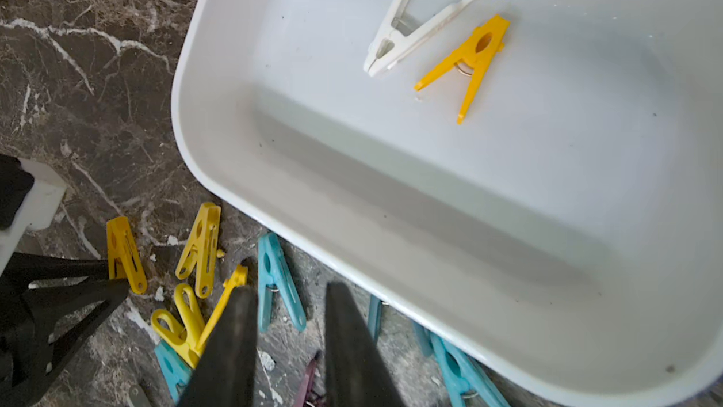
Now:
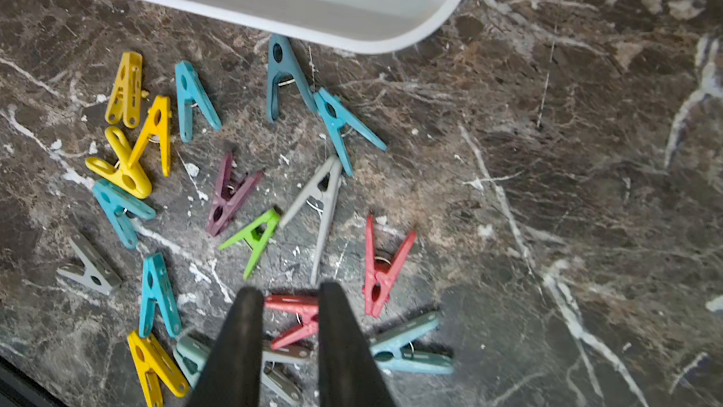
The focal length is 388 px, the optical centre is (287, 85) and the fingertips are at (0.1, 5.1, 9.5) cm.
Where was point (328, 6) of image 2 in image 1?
[455, 216]
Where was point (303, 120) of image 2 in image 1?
[411, 350]
